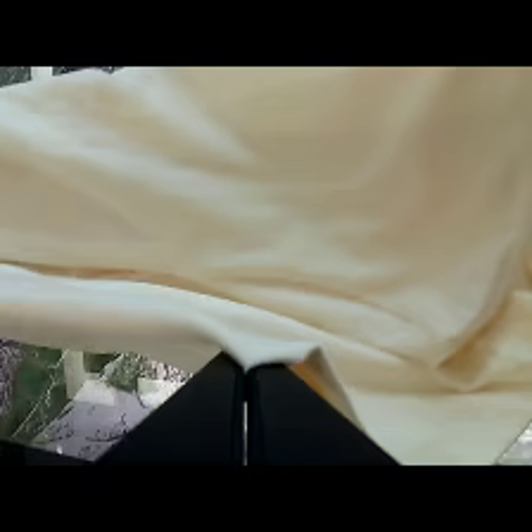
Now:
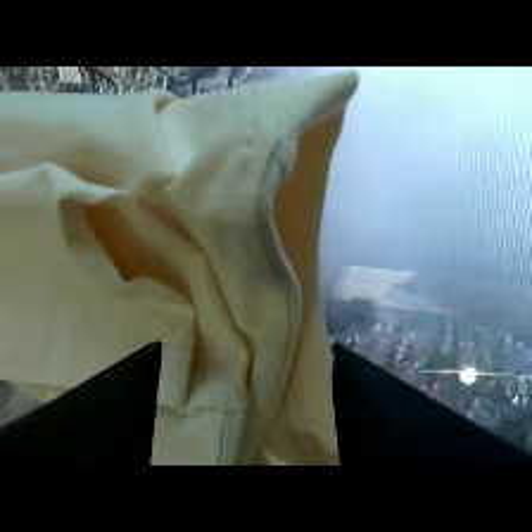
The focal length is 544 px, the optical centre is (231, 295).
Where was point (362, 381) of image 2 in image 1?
on the gripper
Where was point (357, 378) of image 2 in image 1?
on the gripper
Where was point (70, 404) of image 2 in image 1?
on the gripper
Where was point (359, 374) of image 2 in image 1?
on the gripper
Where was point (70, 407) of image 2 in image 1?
on the gripper
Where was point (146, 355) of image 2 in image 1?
on the gripper
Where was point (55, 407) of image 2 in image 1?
on the gripper
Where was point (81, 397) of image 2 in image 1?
on the gripper
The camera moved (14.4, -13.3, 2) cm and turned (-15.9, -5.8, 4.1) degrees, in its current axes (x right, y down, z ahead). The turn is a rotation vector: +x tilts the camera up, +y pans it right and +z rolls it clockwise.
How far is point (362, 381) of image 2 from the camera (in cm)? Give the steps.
In image 1: it moves with the camera, so can't triangulate
Depth: about 13.6 cm
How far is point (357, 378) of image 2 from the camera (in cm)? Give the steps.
In image 1: it moves with the camera, so can't triangulate
Depth: about 13.9 cm
